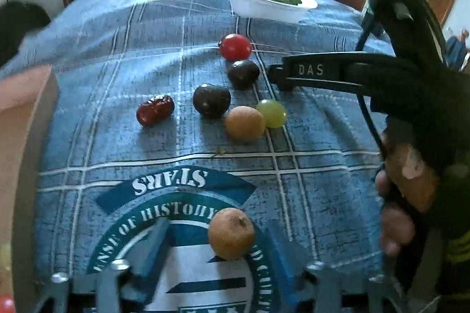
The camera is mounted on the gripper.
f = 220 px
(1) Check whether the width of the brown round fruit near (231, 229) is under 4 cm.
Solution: Yes
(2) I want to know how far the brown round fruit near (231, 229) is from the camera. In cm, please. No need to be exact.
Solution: 10 cm
